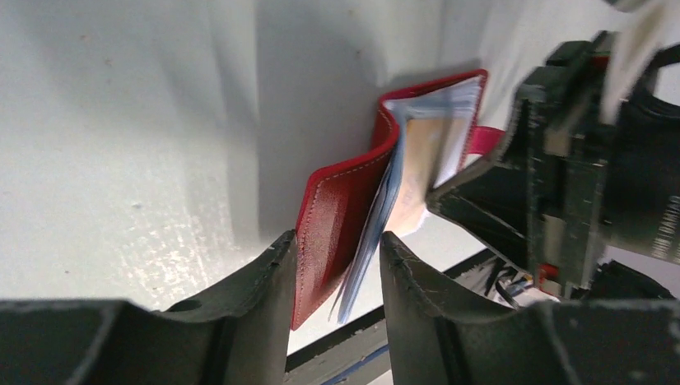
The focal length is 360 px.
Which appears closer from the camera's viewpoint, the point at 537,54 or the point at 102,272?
the point at 102,272

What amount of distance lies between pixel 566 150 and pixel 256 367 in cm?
11.7

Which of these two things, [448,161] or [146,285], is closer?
[146,285]

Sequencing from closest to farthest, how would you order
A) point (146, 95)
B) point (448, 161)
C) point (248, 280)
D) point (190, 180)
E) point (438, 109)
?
1. point (248, 280)
2. point (146, 95)
3. point (190, 180)
4. point (438, 109)
5. point (448, 161)

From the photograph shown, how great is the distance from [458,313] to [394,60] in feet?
0.433

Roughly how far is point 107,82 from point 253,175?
0.215 feet

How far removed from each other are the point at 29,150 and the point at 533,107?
0.168m

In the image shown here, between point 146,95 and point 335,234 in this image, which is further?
point 335,234

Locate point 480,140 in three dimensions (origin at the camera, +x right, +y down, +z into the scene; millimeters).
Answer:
(95, -35, 238)

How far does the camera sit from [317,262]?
15.1cm

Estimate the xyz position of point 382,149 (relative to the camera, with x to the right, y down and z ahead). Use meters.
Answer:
(0.018, -0.018, 0.147)

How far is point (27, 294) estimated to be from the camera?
0.434 ft

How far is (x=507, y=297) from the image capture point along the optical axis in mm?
450

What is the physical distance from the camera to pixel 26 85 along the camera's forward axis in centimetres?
9.9

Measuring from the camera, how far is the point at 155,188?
0.137 m

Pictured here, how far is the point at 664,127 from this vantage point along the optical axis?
0.122 meters

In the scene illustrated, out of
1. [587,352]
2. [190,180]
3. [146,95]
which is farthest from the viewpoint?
[190,180]

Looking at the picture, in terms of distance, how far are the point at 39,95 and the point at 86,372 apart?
0.105 meters

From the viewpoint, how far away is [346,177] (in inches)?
5.41

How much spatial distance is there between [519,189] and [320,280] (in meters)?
0.106

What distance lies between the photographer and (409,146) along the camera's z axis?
0.641 ft

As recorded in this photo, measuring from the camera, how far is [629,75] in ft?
0.386

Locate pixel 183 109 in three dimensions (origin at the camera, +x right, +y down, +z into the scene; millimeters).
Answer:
(-56, -30, 126)
